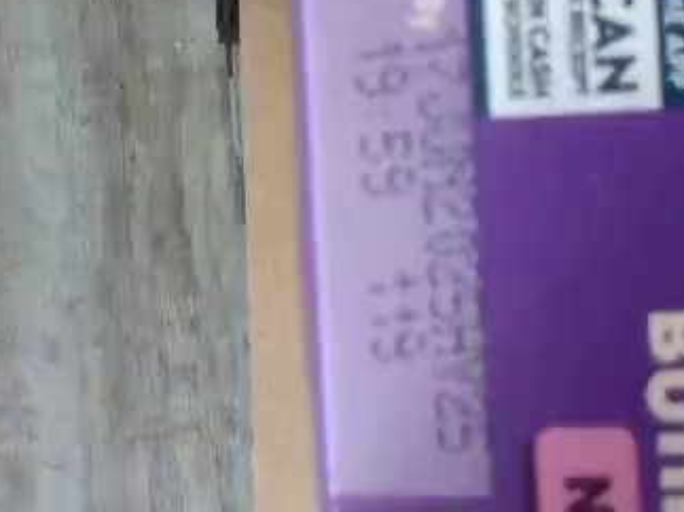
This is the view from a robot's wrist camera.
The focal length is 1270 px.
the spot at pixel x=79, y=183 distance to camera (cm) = 36.3
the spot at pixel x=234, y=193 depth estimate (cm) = 36.8
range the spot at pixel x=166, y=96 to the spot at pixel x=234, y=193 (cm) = 3.5
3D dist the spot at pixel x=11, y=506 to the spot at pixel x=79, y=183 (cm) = 9.4
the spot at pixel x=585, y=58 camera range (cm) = 9.6
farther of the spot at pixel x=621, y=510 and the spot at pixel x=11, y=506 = spot at pixel x=11, y=506
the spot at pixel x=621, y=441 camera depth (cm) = 9.8
